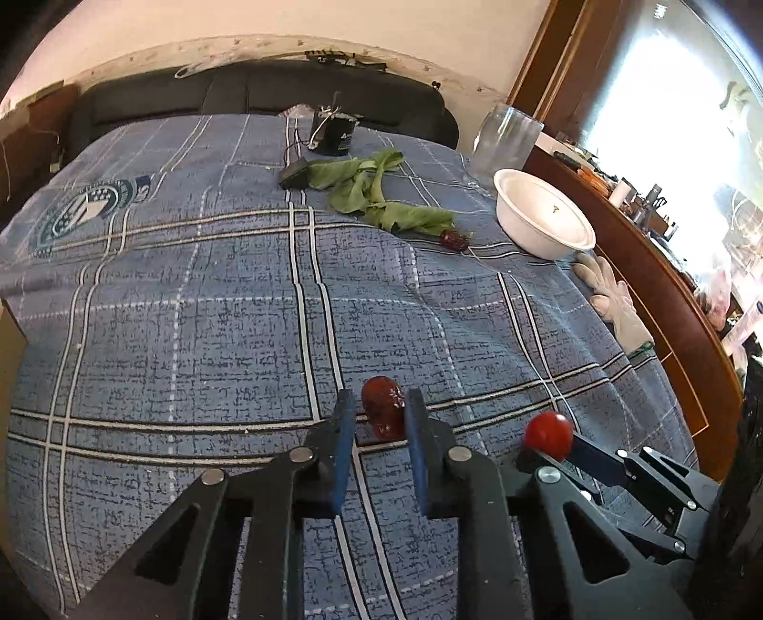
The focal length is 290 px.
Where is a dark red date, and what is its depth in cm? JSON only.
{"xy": [384, 413], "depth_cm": 12.5}
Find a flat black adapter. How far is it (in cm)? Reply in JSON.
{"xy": [294, 174], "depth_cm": 24.4}
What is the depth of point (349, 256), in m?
0.20
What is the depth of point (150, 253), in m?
0.15
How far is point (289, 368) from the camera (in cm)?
14.0
